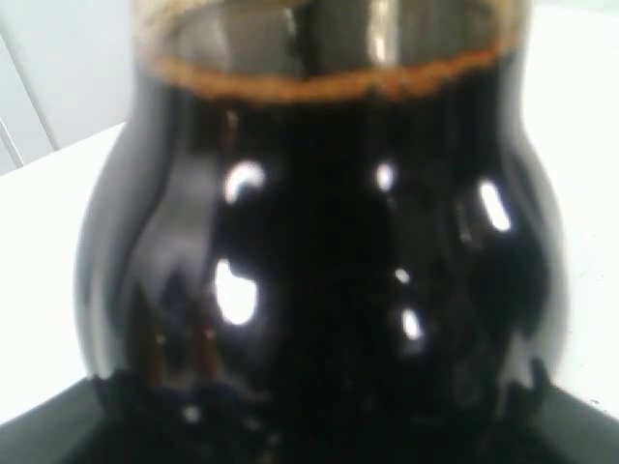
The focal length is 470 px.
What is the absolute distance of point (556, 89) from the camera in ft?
1.55

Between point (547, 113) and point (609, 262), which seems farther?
point (547, 113)

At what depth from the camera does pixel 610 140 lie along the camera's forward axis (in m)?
0.40

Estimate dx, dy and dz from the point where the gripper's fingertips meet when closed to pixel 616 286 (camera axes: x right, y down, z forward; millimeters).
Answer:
(177, 12, 158)

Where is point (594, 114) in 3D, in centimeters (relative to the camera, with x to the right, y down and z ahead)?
(25.6, -8.6, 43.0)

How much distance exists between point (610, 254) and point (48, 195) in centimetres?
42.6

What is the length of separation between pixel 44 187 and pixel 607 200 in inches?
17.70

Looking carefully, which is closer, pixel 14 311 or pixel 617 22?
pixel 14 311

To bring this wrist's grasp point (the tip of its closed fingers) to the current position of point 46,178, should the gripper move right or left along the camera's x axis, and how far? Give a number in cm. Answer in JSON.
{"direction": "left", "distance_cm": 23.7}

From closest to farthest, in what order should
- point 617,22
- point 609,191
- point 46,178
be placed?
1. point 609,191
2. point 46,178
3. point 617,22

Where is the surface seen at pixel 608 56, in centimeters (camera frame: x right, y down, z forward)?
(32.7, -16.7, 52.2)

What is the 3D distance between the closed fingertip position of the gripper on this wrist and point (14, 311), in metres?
0.27

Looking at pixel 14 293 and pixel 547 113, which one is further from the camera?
pixel 547 113

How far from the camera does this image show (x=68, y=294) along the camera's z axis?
314 millimetres

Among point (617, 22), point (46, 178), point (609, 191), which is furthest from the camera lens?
point (617, 22)

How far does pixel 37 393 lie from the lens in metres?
0.26

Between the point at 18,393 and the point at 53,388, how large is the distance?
0.060ft

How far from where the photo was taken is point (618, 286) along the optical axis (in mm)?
278

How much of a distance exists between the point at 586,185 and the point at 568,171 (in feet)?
0.07

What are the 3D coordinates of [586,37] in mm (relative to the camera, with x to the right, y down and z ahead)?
(331, -206, 572)

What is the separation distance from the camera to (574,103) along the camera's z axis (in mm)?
448

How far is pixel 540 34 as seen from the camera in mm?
588

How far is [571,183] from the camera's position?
0.36 m

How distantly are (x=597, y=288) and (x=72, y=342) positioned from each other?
1.005 feet

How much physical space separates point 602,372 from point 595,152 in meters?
0.21

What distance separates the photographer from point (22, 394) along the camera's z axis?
0.838ft
